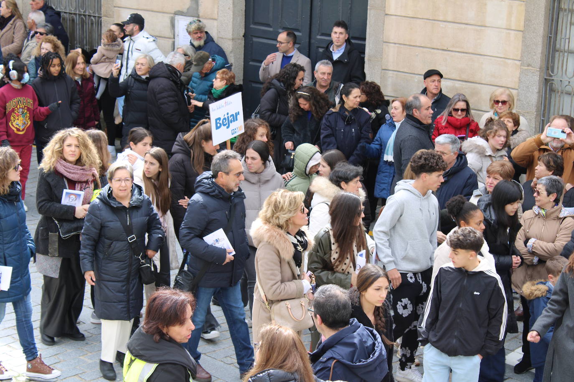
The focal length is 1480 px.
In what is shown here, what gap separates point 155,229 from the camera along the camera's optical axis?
12633 millimetres

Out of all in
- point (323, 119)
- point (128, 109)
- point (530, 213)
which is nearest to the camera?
point (530, 213)

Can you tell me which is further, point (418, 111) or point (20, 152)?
point (20, 152)

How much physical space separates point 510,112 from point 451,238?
6.84 meters

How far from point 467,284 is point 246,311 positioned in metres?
4.80

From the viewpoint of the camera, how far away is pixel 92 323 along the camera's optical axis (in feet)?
47.1

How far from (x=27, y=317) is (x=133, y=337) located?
384 cm

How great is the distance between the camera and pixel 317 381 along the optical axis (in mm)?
7699

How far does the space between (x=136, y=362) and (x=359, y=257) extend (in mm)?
3556

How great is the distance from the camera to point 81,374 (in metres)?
12.3

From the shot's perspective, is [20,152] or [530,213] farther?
[20,152]

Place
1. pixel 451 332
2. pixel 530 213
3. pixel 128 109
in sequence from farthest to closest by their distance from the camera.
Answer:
1. pixel 128 109
2. pixel 530 213
3. pixel 451 332

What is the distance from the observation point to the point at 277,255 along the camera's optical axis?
435 inches

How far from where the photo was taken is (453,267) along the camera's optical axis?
10.8m

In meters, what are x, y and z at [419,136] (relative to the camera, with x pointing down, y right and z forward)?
(-0.58, 1.40, 15.61)

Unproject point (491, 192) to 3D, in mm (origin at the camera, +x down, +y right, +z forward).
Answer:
(13, 1830, 13273)

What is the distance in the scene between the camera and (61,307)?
1352 centimetres

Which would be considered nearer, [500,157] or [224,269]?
[224,269]

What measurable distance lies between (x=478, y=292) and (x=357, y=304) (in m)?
1.07

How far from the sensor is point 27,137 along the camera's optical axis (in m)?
20.8

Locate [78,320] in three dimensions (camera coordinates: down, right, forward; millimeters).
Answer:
(1266, -2036, 14477)

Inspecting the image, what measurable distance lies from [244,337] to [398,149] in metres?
4.20

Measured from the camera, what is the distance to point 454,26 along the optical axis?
2042 centimetres
